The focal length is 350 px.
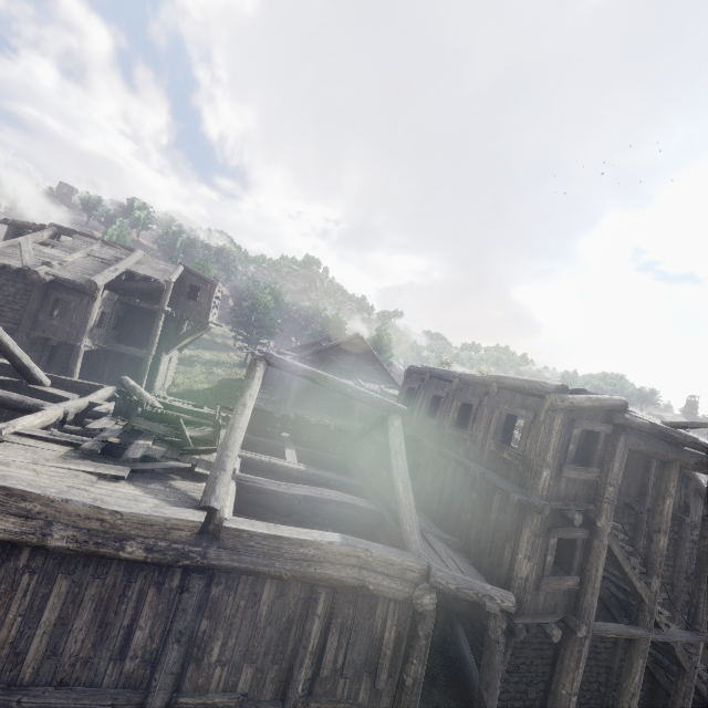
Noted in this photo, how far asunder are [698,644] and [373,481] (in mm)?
10555

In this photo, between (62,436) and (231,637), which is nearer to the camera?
(231,637)

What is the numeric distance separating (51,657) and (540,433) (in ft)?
35.4

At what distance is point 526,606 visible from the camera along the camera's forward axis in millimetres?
8711

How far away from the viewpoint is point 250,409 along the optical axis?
9383 mm

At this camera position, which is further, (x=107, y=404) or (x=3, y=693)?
(x=107, y=404)

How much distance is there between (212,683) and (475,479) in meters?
8.04

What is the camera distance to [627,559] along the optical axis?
9570 mm

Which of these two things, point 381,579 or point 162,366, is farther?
point 162,366

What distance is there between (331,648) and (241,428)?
4888 millimetres

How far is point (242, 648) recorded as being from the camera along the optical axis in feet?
21.5

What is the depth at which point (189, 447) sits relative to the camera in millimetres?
9008

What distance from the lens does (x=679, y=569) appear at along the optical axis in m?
13.2

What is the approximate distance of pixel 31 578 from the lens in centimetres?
575

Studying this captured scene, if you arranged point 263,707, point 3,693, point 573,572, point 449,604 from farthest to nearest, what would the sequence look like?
point 449,604, point 573,572, point 263,707, point 3,693

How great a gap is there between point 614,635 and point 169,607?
36.2 ft

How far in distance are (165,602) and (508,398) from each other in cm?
962

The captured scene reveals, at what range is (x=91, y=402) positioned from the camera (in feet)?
37.8

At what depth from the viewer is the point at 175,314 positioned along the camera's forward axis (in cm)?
2278

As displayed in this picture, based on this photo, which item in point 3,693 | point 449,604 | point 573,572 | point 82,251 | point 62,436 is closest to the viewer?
point 3,693

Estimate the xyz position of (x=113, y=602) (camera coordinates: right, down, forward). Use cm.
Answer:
(-410, 423, 603)

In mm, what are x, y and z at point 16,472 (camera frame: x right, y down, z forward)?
(-6026, 2121, 6312)

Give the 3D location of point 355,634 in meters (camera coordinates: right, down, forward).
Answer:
(0.03, 5.62, 7.09)
